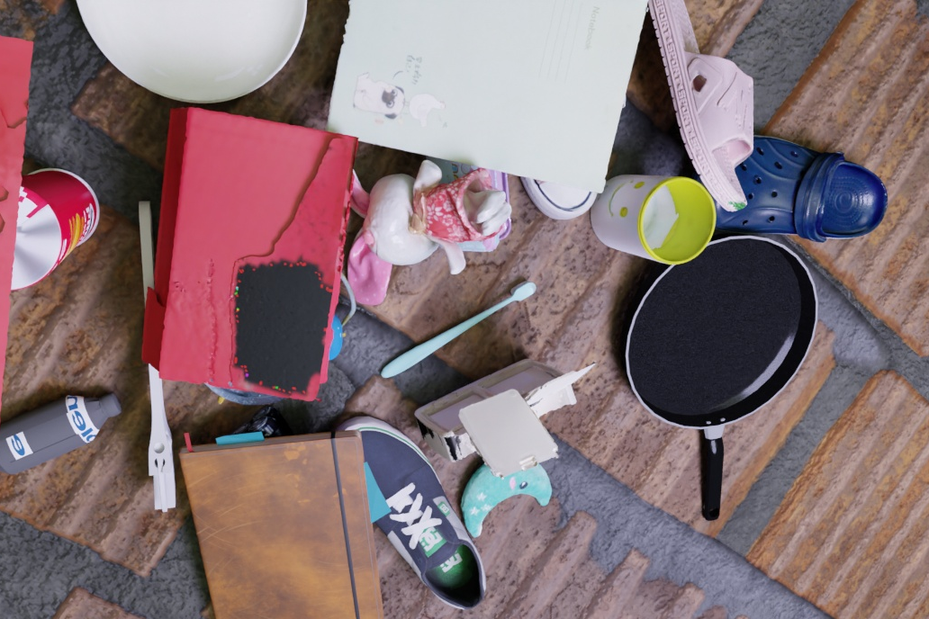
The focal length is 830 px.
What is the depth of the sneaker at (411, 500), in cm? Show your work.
Opposite edges: (360, 415), (466, 608)
Actual span across the view ≈ 22.1 cm
Span in pixels = √((466 − 360)² + (608 − 415)²) = 220 px
Depth = focal length × actual span ÷ span in pixels = 830 × 22.1 ÷ 220 = 83.4 cm
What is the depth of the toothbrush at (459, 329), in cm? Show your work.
Opposite edges: (380, 375), (535, 283)
Actual span across the view ≈ 18.2 cm
Span in pixels = √((535 − 380)² + (375 − 283)²) = 180 px
Depth = focal length × actual span ÷ span in pixels = 830 × 18.2 ÷ 180 = 83.9 cm
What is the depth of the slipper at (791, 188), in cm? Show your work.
Opposite edges: (736, 177), (887, 196)
Actual span across the view ≈ 16.2 cm
Span in pixels = √((887 − 736)² + (196 − 177)²) = 152 px
Depth = focal length × actual span ÷ span in pixels = 830 × 16.2 ÷ 152 = 88.5 cm
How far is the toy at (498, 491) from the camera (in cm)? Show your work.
Opposite edges: (461, 510), (545, 471)
Actual span across the view ≈ 10.0 cm
Span in pixels = √((545 − 461)² + (510 − 471)²) = 93 px
Depth = focal length × actual span ÷ span in pixels = 830 × 10.0 ÷ 93 = 89.2 cm
